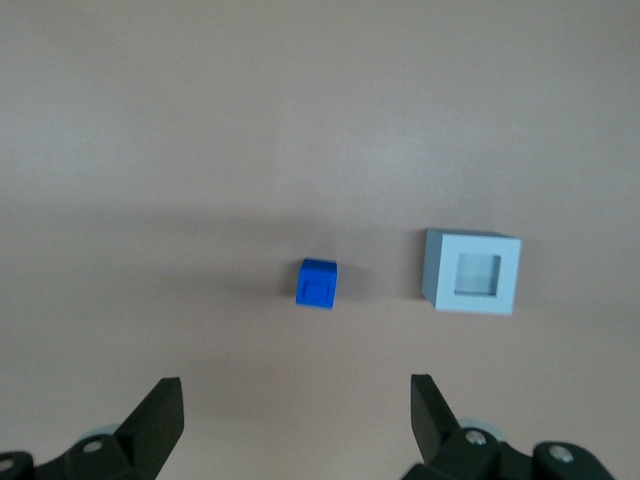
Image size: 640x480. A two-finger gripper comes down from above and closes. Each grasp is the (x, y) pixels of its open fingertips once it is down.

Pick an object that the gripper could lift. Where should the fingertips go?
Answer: [[291, 280], [343, 286]]

